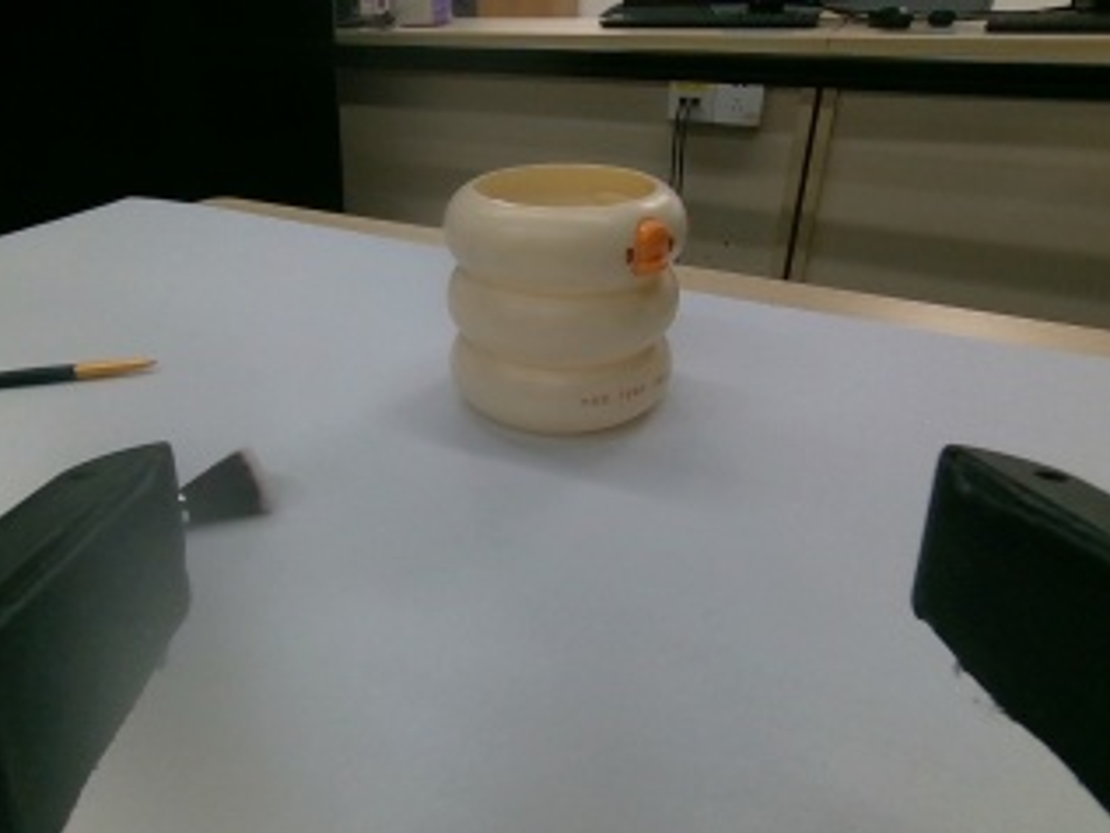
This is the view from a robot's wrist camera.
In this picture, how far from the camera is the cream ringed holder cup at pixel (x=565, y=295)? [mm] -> 300 millimeters
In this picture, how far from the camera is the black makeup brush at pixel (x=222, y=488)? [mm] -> 286 millimeters
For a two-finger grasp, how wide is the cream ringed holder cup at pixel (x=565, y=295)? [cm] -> 9.6 centimeters
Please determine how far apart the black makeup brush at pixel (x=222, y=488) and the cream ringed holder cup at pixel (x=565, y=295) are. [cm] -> 15.1 centimeters
